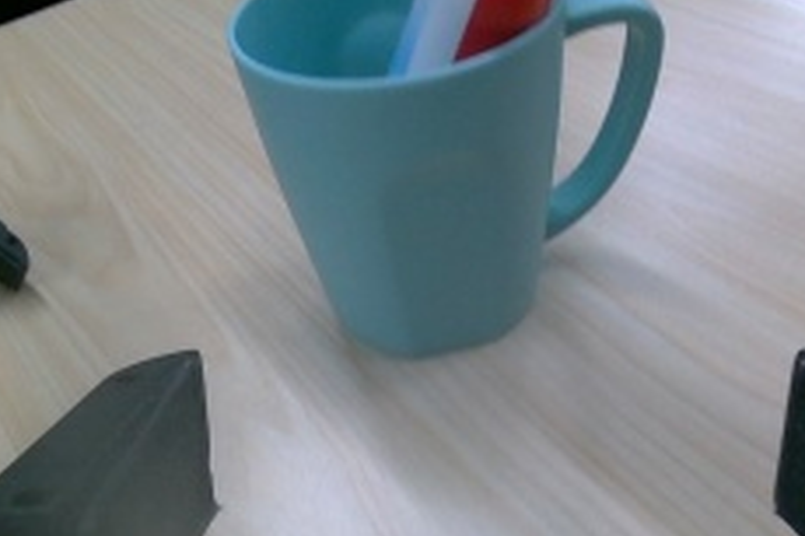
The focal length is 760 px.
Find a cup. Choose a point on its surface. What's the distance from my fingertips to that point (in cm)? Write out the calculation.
Where the fingertips would meet: at (486, 390), depth ≈ 11.2 cm
Cup: at (414, 159), depth ≈ 18.2 cm
Ahead = object depth − fingertip depth = 18.2 − 11.2 = 7.0 cm
Right of the fingertips ≈ -1.1 cm
Down from the fingertips ≈ -5.1 cm
Distance = √(ahead² + right² + down²) = √(7.0² + (-1.1)² + (-5.1)²) = 8.7 cm
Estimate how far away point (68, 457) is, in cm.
7.2
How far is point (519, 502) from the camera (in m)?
0.207
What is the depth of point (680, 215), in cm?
28.0
